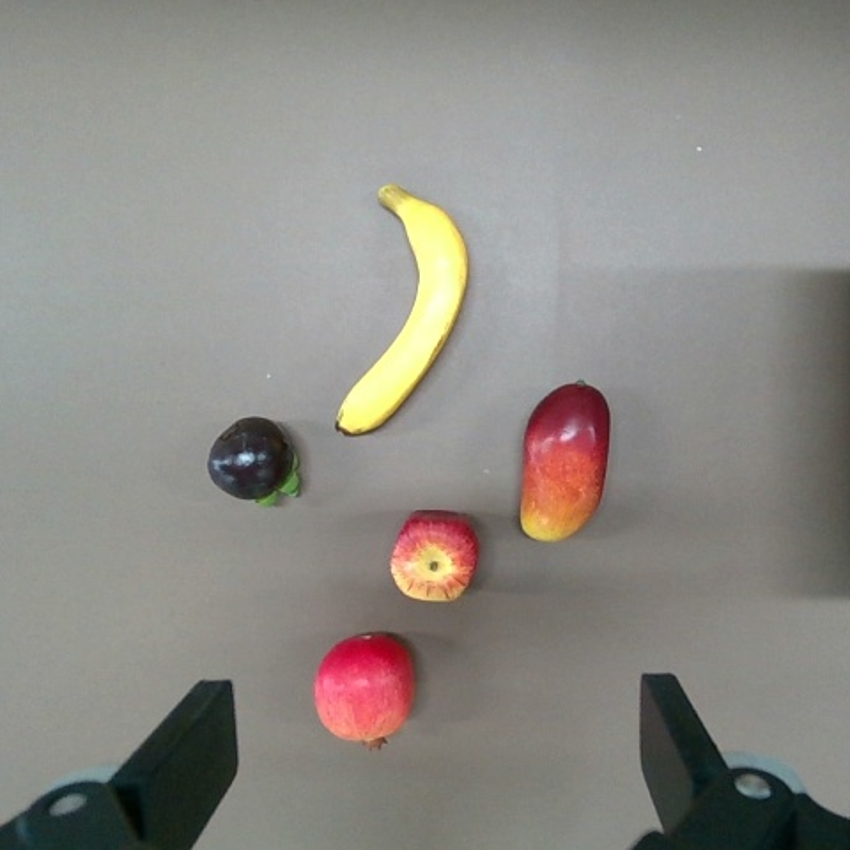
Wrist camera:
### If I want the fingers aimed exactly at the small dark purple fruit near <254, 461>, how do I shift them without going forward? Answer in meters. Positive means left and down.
(0.158, -0.012)

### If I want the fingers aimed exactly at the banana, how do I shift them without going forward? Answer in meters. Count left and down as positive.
(0.054, -0.077)

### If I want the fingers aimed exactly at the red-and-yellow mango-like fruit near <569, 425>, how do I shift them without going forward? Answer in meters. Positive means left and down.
(-0.070, -0.038)

